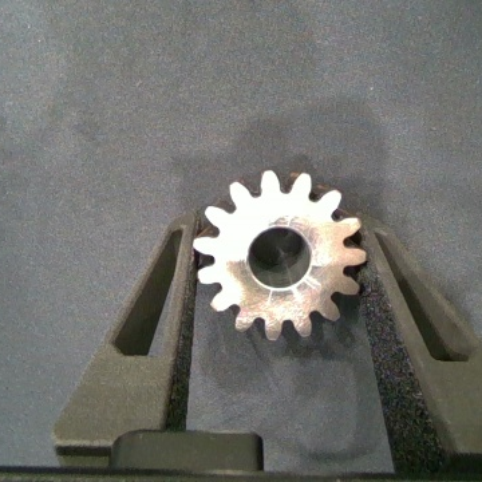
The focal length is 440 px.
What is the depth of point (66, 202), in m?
0.128
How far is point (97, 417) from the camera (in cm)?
6.6
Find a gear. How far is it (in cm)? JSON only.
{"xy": [284, 256], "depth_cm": 12.0}
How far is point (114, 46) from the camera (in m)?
0.120
